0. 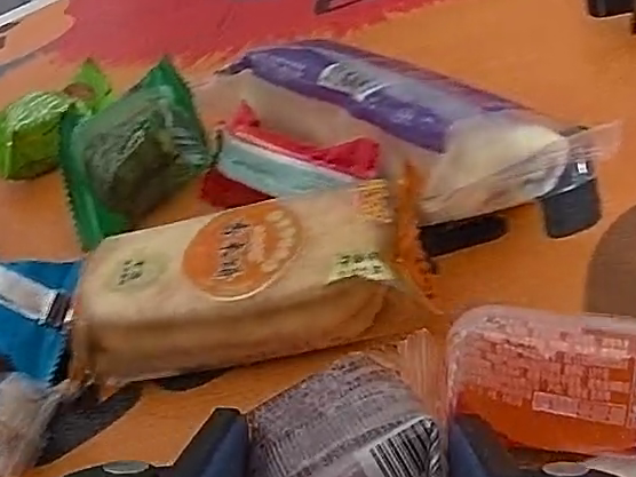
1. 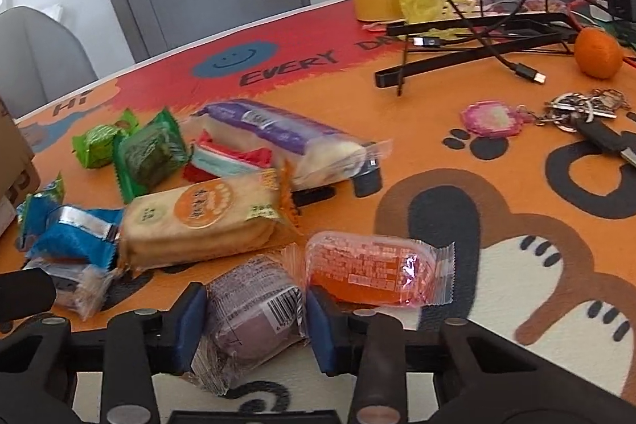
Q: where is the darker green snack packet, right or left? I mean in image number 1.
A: left
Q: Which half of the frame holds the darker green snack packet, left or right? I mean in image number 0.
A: left
